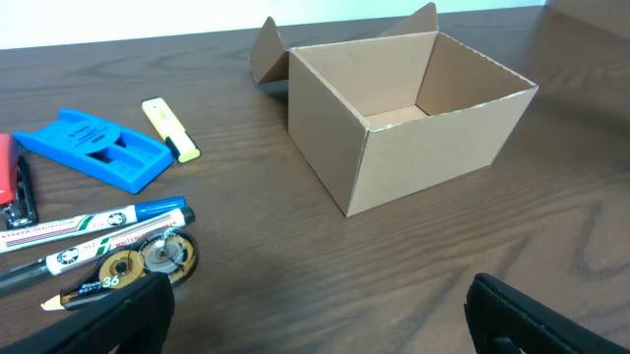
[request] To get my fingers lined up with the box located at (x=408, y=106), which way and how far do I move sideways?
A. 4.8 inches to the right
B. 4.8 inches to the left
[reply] A
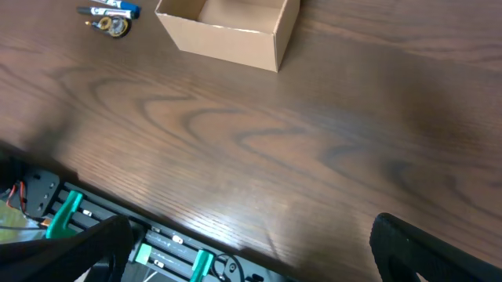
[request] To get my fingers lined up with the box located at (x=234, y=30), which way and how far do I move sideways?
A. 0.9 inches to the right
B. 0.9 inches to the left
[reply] B
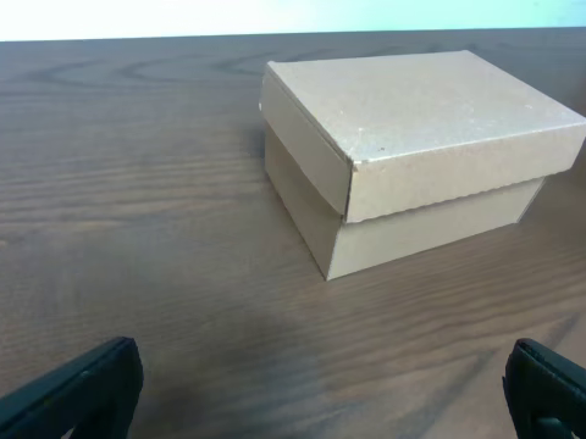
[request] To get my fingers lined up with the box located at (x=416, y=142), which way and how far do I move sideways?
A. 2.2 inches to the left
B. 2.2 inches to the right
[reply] B
